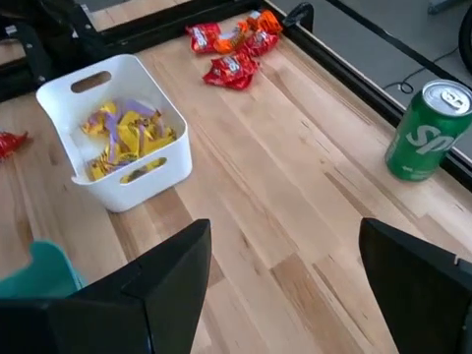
The real-world length of the green can at (x=436, y=122) comes to approximately 12.8 cm.
For the shiny red candy packet at (x=230, y=74), the width is 7.4 cm.
Out of the white bin at (x=69, y=106) and the shiny red candy packet at (x=230, y=74), closest to the camera is the white bin.
A gripper closing on the green can at (x=436, y=122) needs an opening of about 6.1 cm.
Along the camera's viewing axis, the green can at (x=436, y=122) is 33.0 cm out.
